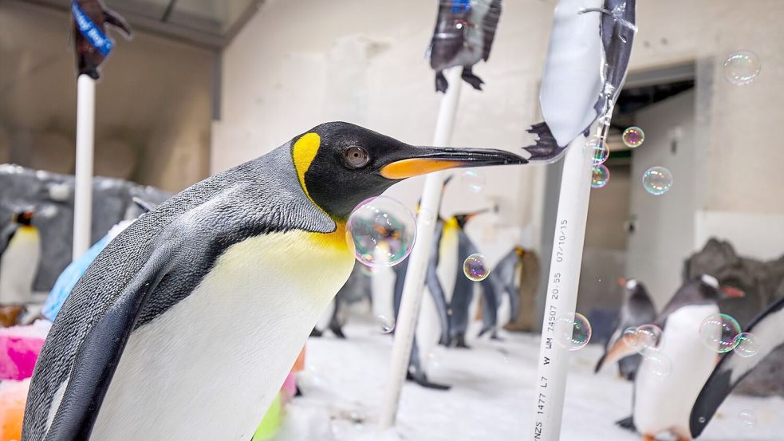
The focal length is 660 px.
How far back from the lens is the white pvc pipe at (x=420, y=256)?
2.0 m
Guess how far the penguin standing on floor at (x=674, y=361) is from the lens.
2.2 m
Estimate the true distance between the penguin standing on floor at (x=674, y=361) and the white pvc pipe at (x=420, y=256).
0.9 m
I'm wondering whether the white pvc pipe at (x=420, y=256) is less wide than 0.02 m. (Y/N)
N
